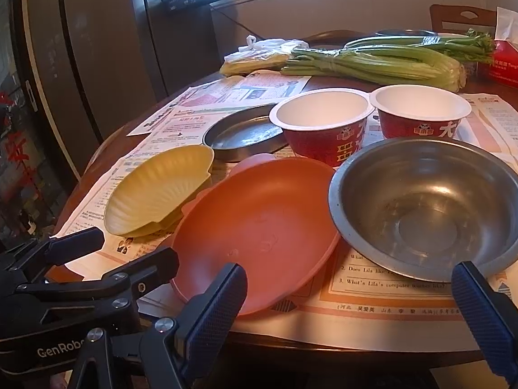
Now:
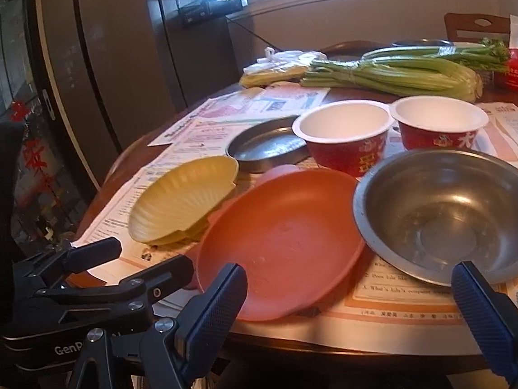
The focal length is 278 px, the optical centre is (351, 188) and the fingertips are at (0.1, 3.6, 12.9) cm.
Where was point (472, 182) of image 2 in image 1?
[453, 172]
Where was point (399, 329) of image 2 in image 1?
[377, 324]
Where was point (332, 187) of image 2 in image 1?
[308, 177]
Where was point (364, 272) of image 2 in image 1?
[340, 264]
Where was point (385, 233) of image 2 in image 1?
[362, 224]
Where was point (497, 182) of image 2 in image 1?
[480, 173]
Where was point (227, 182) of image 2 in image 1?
[203, 172]
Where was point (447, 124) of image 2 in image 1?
[428, 112]
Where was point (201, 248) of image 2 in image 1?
[174, 240]
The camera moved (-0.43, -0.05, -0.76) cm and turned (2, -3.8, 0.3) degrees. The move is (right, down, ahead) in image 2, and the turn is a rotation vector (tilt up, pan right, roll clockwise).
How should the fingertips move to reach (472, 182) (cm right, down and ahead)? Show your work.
Match in image 1: (453, 172)
Lens distortion: small
With the camera's turn undone = (453, 172) rotated by (-2, 3.8, -0.3) degrees = (474, 181)
Parallax in x = 474 - 472 = 2 px, too small to triangulate
Estimated depth ≈ 23.1 cm
Right of the camera ≈ 10.8 cm
Down from the camera ≈ -0.5 cm
Offset = (right, down, depth) - fingertips = (10.8, -0.5, 23.1) - (0.1, 3.6, 12.9) = (10.7, -4.1, 10.2) cm
Between the fingers? no
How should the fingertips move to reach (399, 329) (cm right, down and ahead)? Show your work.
Match in image 1: (377, 324)
Lens distortion: too large to triangulate
Estimated depth ≈ 15.7 cm
Right of the camera ≈ 3.0 cm
Down from the camera ≈ 8.8 cm
Offset = (right, down, depth) - fingertips = (3.0, 8.8, 15.7) - (0.1, 3.6, 12.9) = (2.9, 5.2, 2.8) cm
Between the fingers? no
